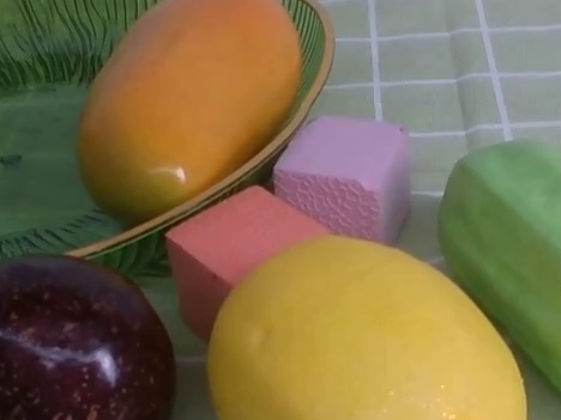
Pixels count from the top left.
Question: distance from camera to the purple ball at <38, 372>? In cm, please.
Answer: 27.0 centimeters

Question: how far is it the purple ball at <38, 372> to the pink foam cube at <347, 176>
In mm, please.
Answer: 125 millimeters

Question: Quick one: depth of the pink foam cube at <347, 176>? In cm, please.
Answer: 34.9 centimeters

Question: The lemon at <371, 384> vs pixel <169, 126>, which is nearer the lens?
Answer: the lemon at <371, 384>

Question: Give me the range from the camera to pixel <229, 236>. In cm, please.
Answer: 32.8 centimeters

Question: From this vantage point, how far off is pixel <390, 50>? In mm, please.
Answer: 492 millimeters

